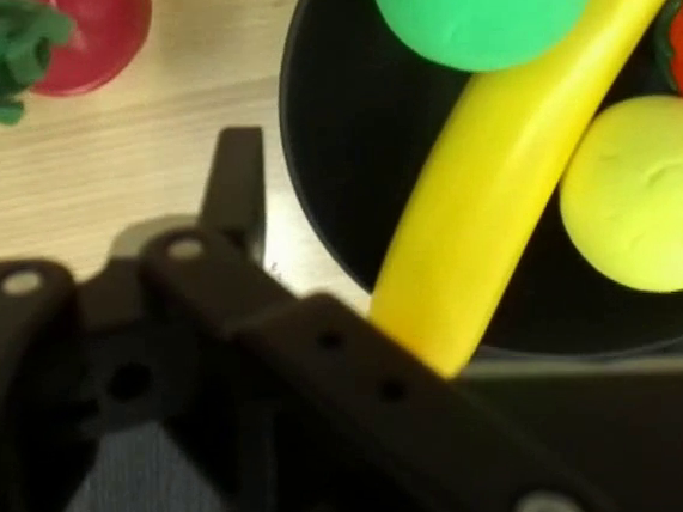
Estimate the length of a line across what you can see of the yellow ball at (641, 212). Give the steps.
True size ≈ 5.9 cm
Endpoints: (640, 291), (643, 96)
Size in pixels = √((643 - 640)² + (291 - 96)²) = 195 px
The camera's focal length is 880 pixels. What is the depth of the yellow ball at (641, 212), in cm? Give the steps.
Depth = focal length · true size / size in pixels = 880 · 5.9 / 195 = 26.6 cm
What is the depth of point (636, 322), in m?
0.278
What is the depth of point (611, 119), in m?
0.261
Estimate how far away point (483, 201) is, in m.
0.247
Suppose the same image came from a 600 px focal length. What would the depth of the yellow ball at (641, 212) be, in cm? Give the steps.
Depth = focal length · true size / size in pixels = 600 · 5.9 / 195 = 18.2 cm
